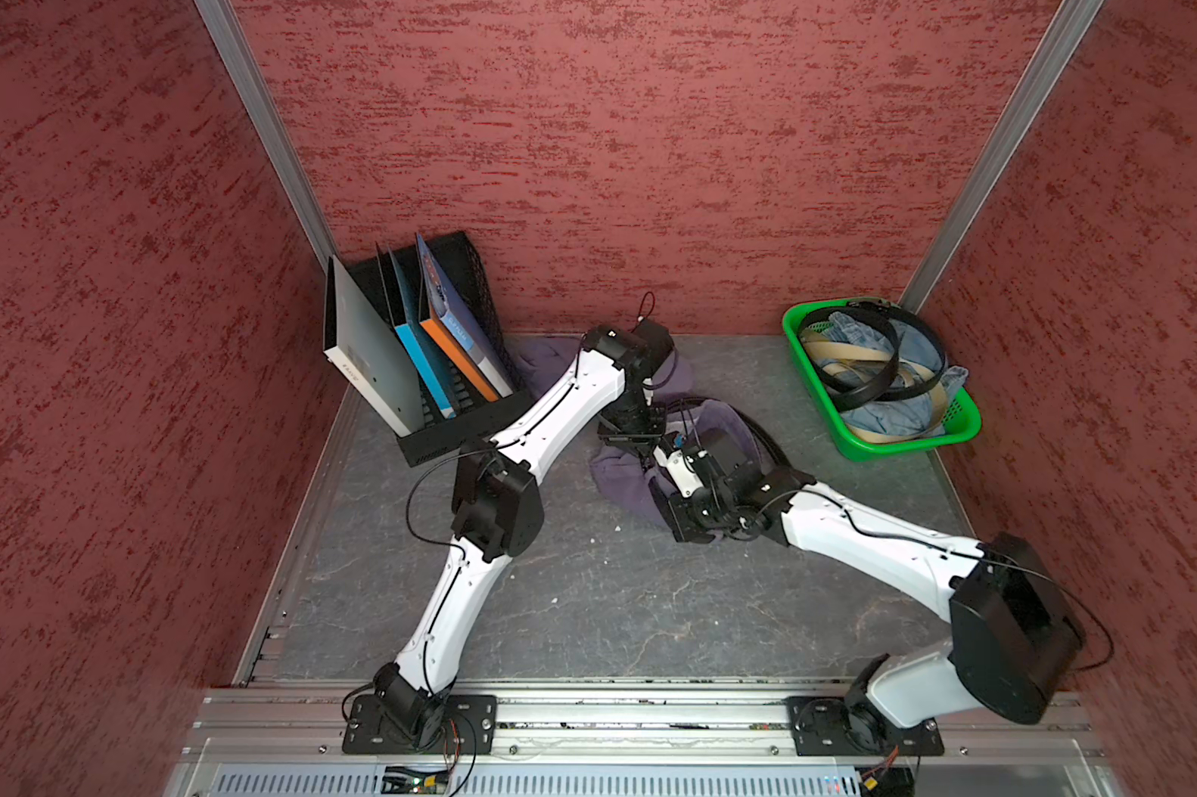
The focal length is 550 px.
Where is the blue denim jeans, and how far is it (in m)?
(904, 360), 1.033 m
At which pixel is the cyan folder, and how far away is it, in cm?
(405, 317), 83.1 cm
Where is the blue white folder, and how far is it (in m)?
(467, 316), 1.127 m
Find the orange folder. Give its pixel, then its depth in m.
(449, 350), 0.894 m
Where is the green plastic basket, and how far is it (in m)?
(879, 382), 0.977 m
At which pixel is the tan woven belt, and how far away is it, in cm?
(818, 342), 114.3 cm
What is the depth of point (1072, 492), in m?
0.792
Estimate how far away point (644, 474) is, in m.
0.879
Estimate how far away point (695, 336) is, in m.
1.243
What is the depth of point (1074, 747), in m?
0.746
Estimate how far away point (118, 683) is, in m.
0.635
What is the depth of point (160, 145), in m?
0.687
